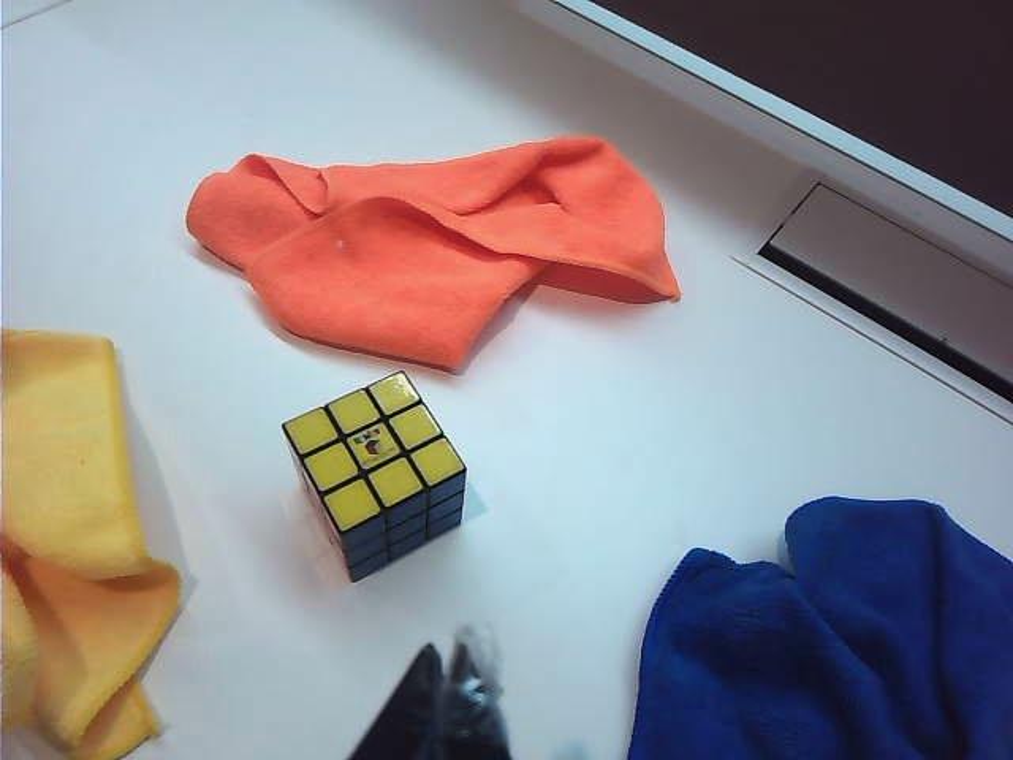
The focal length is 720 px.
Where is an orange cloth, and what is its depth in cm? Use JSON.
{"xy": [391, 260], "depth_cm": 41.3}
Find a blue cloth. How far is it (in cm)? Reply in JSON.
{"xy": [874, 653], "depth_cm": 30.7}
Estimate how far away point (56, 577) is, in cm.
30.2
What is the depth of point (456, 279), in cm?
39.9
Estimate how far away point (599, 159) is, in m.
0.456
